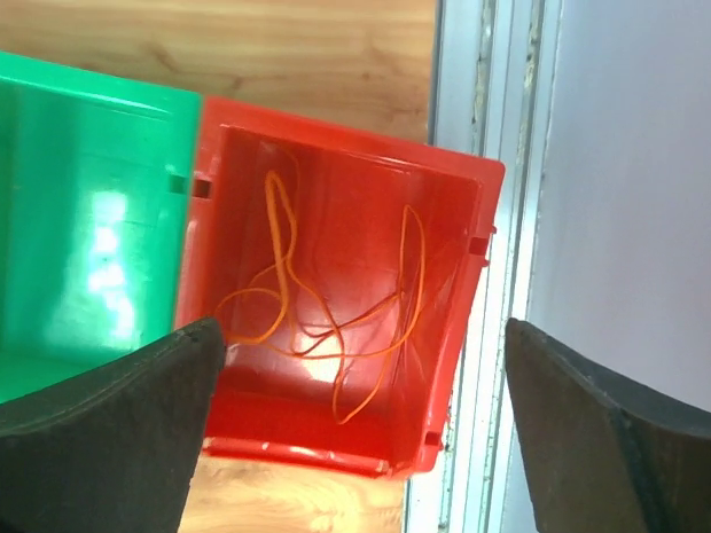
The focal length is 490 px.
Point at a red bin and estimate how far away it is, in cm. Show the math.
Position in the image: (469, 172)
Opposite edges: (181, 271), (467, 318)
Size in pixels = √((467 - 181)² + (318 - 271)²) = 290 px
Real size ≈ 11.8 cm
Depth = focal length × real size / size in pixels = 490 × 11.8 / 290 = 19.9 cm
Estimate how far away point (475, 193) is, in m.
0.198
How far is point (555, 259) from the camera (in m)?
0.295
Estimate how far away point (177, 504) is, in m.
0.117
